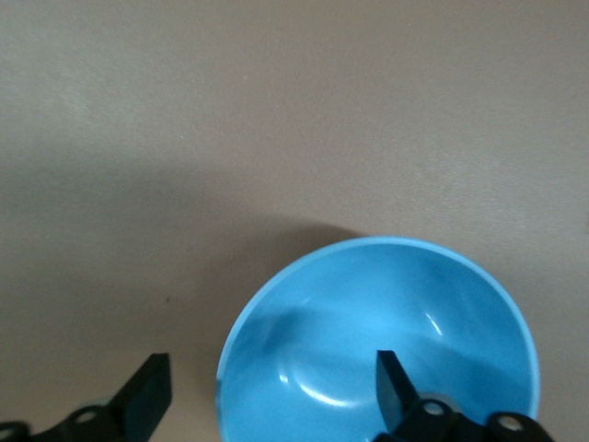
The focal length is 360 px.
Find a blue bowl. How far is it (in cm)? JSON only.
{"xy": [297, 372], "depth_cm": 19.0}
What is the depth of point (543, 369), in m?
0.206
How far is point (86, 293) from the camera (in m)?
0.191
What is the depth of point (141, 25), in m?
0.179
